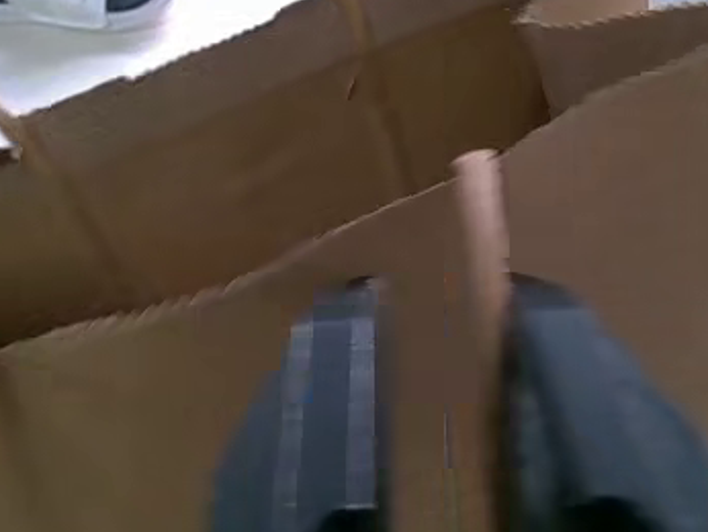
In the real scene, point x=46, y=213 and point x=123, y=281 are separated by 0.029 m, point to point.
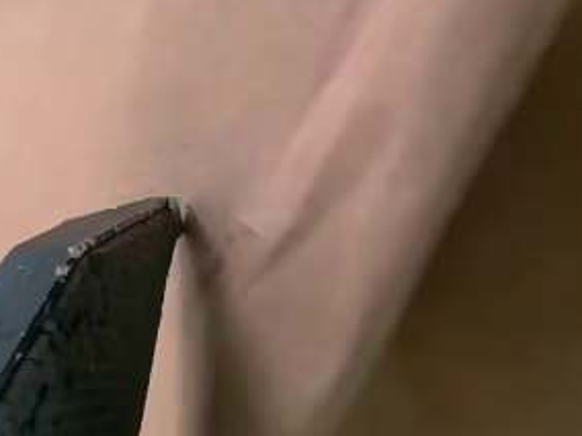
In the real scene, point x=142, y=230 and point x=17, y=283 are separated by 0.016 m, point to point.
